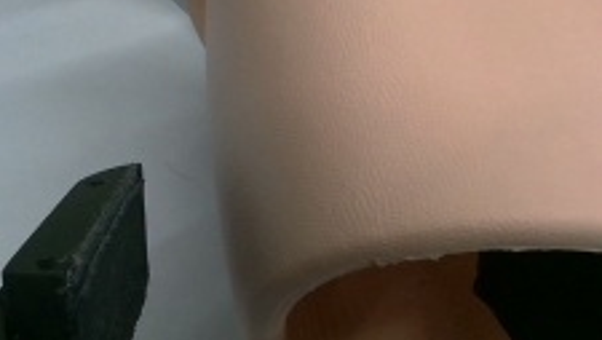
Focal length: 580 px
Operator: Which of the two, point <54, 266> or point <461, 277>, is further from the camera?
Robot: point <461, 277>
Operator: Point <597, 279> is less than 17 cm from camera, true? (Y/N)
Robot: Y
Operator: Can you tell if point <461, 282> is closer to the camera than point <62, 52>? (Y/N)
Robot: Y
Operator: What's the length of the vector from point <210, 327> to point <461, 277>? Round it.
Robot: around 6 cm
Operator: Could you estimate how far point <210, 327> is from the camera? Round it.
Robot: around 15 cm
Operator: Could you estimate how far point <28, 1> is from the camera? Round it.
Robot: around 22 cm
